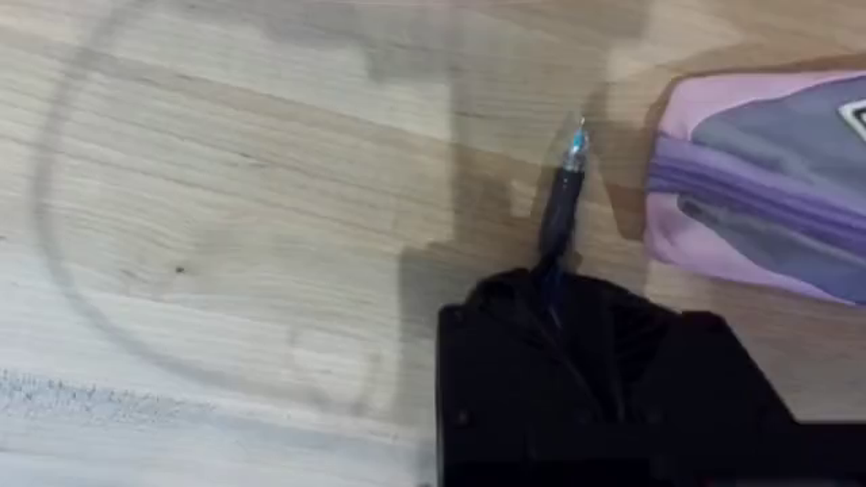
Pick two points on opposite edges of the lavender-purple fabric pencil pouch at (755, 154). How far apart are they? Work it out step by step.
Physical span: about 7.4 cm
Edges: (755, 75), (755, 283)
Apparent span = 283 - 75 = 208 px
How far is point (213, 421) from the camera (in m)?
0.225
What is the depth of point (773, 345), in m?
0.230
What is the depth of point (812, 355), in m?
0.234
